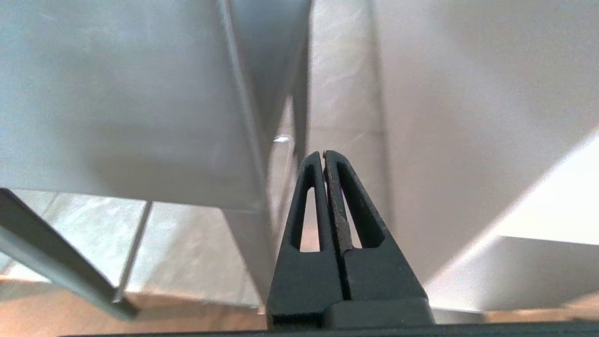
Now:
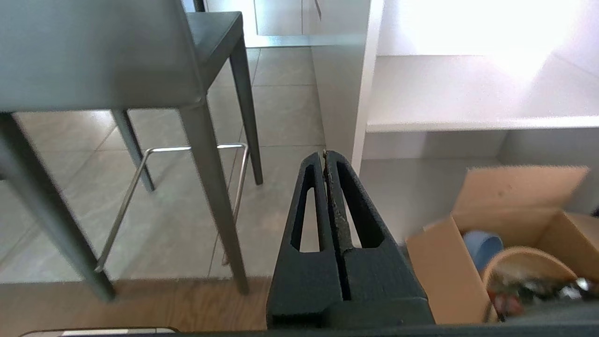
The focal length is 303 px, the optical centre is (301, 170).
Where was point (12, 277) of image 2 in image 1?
[29, 271]
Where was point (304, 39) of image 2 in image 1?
out of view
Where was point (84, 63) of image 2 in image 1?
[54, 150]
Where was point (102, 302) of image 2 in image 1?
[123, 318]
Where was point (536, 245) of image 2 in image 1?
out of view
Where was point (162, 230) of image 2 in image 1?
[188, 231]
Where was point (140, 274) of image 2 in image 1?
[164, 288]
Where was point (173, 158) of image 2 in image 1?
hidden
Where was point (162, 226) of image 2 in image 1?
[188, 226]
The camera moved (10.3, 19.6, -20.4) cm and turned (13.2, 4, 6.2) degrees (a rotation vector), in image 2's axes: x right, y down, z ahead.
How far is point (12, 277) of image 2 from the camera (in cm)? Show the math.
Match in image 1: (29, 271)
Lens distortion: small
Corrected for the turn = (29, 271) rotated by (-13.2, -4, -6.2) degrees = (-33, 407)
Disparity in y = 407 - 277 = 130 px
Pixels from centre = 407 - 170 = 237 px
Depth = (focal length * move down - pixels from centre * move ahead) / disparity = (303 * 19.6 - 237 * (-20.4)) / 130 = (5938.8 - (-4834.8)) / 130 = 10773.6 / 130 = 82.9 cm
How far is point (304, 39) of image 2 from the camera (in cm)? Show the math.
Match in image 1: out of view, so can't triangulate
Depth by eye ~ 215.3 cm
